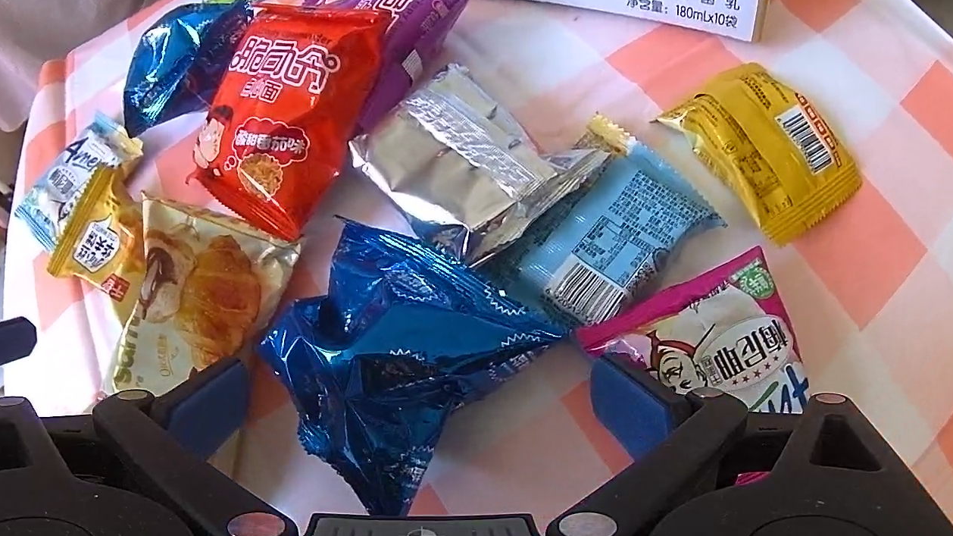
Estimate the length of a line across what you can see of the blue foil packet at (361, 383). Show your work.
Real size ~ 7.9 cm
Edges: (304, 448), (466, 266)
Size in pixels = sqrt((466 - 304)**2 + (448 - 266)**2) = 244 px
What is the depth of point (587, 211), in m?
0.197
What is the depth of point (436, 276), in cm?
18.2
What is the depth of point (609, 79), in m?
0.241
